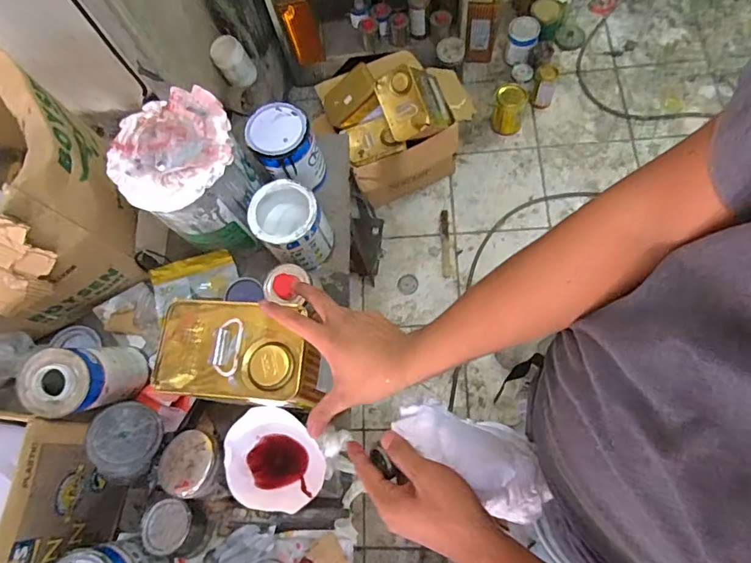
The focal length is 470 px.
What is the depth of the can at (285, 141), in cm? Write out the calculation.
Edges: (258, 108), (319, 188)
Physical span ≈ 16.6 cm
Apparent span = √((319 − 258)² + (188 − 108)²) = 101 px
Distance = focal length × physical span / apparent span = 470 × 16.6 / 101 = 77.2 cm
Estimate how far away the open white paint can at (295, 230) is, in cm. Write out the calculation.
Edges: (258, 189), (326, 260)
Physical span ≈ 15.6 cm
Apparent span = √((326 − 258)² + (260 − 189)²) = 98 px
Distance = focal length × physical span / apparent span = 470 × 15.6 / 98 = 74.8 cm
